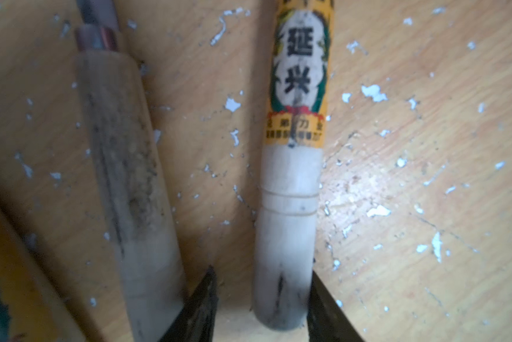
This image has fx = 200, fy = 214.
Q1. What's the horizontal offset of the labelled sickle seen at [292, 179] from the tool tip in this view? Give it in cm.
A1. 1.3 centimeters to the right

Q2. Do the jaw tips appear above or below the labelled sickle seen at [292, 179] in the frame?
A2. below

